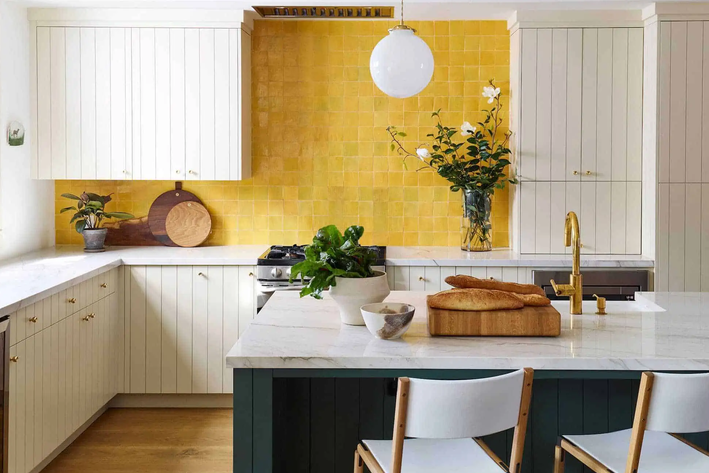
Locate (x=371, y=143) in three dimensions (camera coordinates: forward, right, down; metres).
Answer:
(4.89, 0.11, -0.58)

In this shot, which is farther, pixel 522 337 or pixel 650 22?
pixel 650 22

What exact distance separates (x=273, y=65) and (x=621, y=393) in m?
3.19

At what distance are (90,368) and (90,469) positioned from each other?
0.58 metres

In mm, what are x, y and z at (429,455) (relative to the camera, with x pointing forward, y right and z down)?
(2061, 198, 580)

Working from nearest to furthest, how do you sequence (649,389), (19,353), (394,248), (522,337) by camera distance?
(649,389), (522,337), (19,353), (394,248)

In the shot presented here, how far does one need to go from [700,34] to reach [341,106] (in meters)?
2.07

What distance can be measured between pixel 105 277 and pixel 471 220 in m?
2.02

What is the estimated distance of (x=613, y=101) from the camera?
4309 millimetres

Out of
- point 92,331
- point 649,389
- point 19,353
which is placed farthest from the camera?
point 92,331

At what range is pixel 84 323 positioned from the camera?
148 inches

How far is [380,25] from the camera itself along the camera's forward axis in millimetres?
4775

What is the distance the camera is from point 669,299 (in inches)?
117

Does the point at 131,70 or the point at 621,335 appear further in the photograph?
the point at 131,70

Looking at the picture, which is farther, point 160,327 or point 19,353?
point 160,327

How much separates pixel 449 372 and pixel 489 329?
0.91ft

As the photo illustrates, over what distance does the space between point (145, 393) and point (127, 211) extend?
46.8 inches

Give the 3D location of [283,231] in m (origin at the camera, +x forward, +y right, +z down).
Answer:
(4.94, -0.44, -0.03)

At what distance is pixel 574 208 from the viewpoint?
4379 mm

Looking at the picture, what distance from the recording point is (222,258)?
431 cm

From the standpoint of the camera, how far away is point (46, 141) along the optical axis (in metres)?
4.44

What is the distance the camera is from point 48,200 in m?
4.79

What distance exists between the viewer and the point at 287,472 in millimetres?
2447
